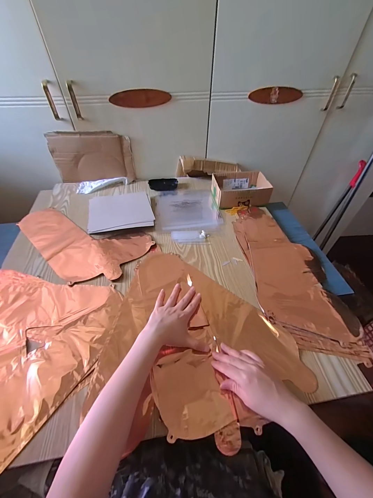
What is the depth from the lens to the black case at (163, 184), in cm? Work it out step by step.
Opposite edges: (148, 185), (177, 184)
True size across the view ≈ 11.4 cm
Apparent size = √((177 − 148)² + (185 − 184)²) = 29 px
Focal length ≈ 210 px
Distance from the camera = focal length × true size ÷ apparent size = 210 × 11.4 ÷ 29 = 82.6 cm
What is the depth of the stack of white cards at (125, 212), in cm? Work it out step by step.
Opposite edges: (87, 220), (152, 211)
True size across the view ≈ 21.2 cm
Apparent size = √((152 − 87)² + (220 − 211)²) = 66 px
Distance from the camera = focal length × true size ÷ apparent size = 210 × 21.2 ÷ 66 = 67.5 cm
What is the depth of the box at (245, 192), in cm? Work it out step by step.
Opposite edges: (211, 191), (273, 187)
True size across the view ≈ 22.0 cm
Apparent size = √((273 − 211)² + (191 − 187)²) = 62 px
Distance from the camera = focal length × true size ÷ apparent size = 210 × 22.0 ÷ 62 = 74.5 cm
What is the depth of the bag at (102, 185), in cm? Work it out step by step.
Opposite edges: (77, 188), (128, 182)
True size across the view ≈ 19.6 cm
Apparent size = √((128 − 77)² + (188 − 182)²) = 51 px
Distance from the camera = focal length × true size ÷ apparent size = 210 × 19.6 ÷ 51 = 80.7 cm
